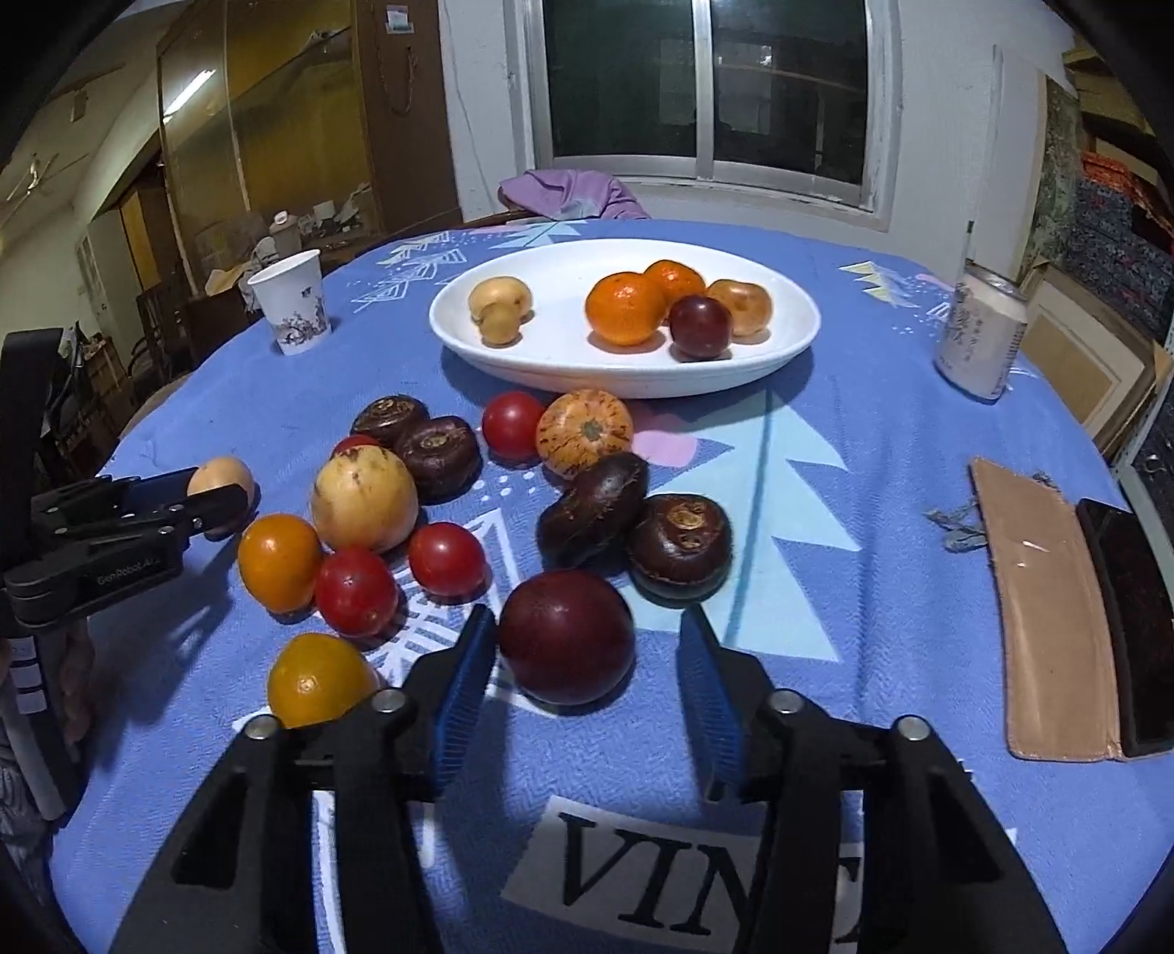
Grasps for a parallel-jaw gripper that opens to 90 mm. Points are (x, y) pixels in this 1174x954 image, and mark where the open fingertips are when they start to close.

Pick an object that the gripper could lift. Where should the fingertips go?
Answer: [[447, 633], [478, 522]]

